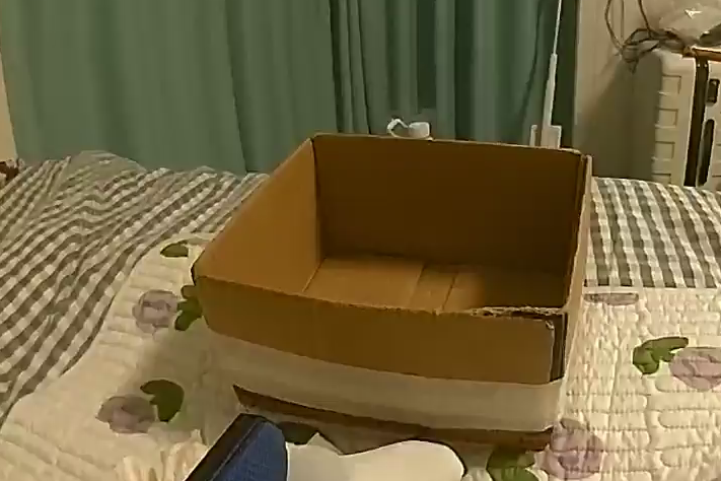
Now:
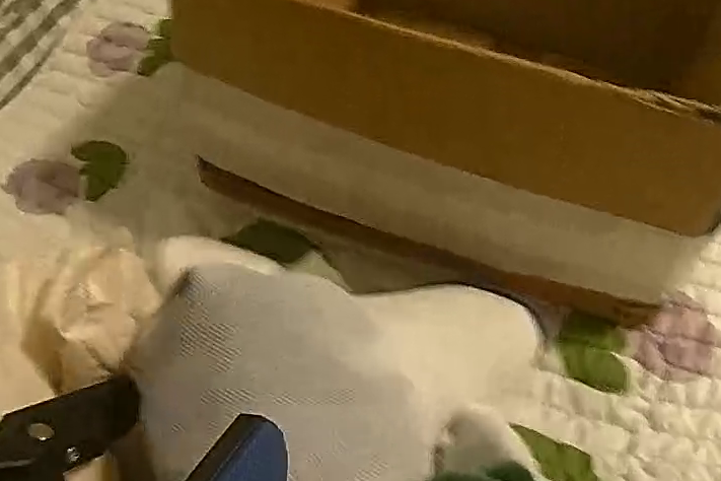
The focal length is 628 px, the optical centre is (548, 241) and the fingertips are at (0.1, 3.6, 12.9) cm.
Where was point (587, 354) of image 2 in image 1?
[508, 472]
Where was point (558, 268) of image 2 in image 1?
[469, 420]
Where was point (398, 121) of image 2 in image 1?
[349, 351]
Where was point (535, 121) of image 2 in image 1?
[425, 338]
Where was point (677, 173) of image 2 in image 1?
[516, 350]
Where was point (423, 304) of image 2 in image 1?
[382, 456]
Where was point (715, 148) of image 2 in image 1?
[532, 332]
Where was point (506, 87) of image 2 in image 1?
[403, 324]
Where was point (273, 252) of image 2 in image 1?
[292, 438]
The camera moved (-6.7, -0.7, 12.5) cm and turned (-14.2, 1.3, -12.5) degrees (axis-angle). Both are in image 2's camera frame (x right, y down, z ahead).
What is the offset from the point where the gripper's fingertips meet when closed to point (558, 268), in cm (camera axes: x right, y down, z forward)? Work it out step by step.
In image 1: (469, 420)
Lens distortion: small
Corrected for the turn = (469, 420) rotated by (14.2, -1.3, 12.5) degrees = (438, 239)
Shift in x = 438 - 558 = -120 px
Pixels from centre = 438 - 548 = -110 px
Depth = (focal length * move right - pixels from centre * move ahead) / shift = (628 * (-6.7) - (-110) * 12.5) / (-120) = (-4207.6 - (-1375)) / (-120) = -2832.6 / (-120) = 23.6 cm
Right of the camera = (x - centre x) * depth / focal length = (558 - 548) * 23.6 / 628 = 0.4 cm
Down from the camera = (y - centre y) * depth / focal length = (268 - 241) * 23.6 / 628 = 1.0 cm
Offset = (right, down, depth) - fingertips = (0.4, 1.0, 23.6) - (0.1, 3.6, 12.9) = (0.3, -2.6, 10.7) cm
Between the fingers? no
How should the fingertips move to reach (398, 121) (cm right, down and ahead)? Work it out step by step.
In image 1: (349, 351)
Lens distortion: too large to triangulate
Depth ~ 19.5 cm
Right of the camera ~ -4.8 cm
Down from the camera ~ -3.9 cm
Offset = (right, down, depth) - fingertips = (-4.8, -3.9, 19.5) - (0.1, 3.6, 12.9) = (-4.9, -7.5, 6.6) cm
Between the fingers? no
